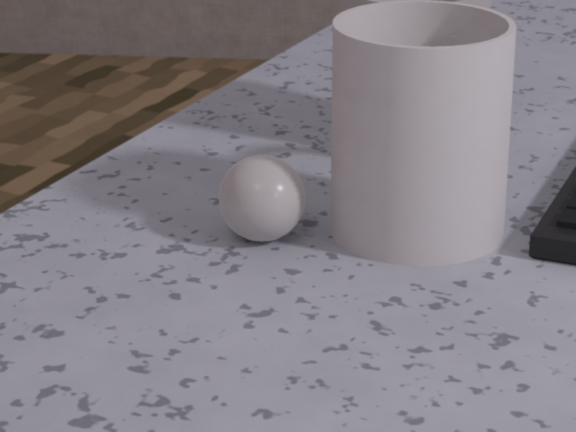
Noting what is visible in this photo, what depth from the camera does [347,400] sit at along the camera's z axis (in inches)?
21.44

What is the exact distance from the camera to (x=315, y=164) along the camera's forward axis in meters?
0.77

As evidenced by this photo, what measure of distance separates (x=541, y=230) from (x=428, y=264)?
0.173 feet

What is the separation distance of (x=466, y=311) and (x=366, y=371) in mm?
68

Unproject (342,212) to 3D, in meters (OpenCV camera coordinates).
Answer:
(0.025, -0.001, 0.668)

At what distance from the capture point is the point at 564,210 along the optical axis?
26.37 inches

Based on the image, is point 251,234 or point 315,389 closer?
point 315,389

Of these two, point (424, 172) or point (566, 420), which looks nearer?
point (566, 420)

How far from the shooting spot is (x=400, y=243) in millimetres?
652

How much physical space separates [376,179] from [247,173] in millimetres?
59

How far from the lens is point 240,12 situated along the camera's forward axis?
3699 millimetres

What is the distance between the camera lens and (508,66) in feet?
2.10

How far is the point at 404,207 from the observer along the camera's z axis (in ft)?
2.12

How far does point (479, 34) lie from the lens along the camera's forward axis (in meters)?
0.68

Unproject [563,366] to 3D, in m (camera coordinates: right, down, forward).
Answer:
(0.106, 0.058, 0.569)

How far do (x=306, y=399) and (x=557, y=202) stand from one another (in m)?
0.20

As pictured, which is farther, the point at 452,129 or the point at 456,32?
the point at 456,32
